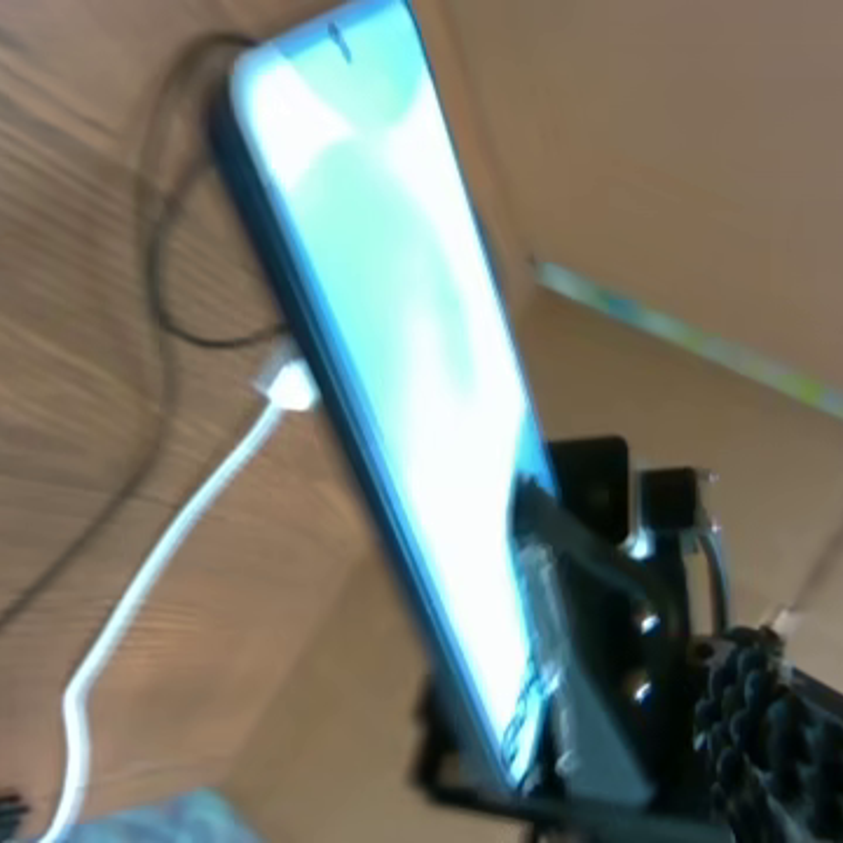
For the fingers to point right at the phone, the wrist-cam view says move up.
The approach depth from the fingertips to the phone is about 6 cm.
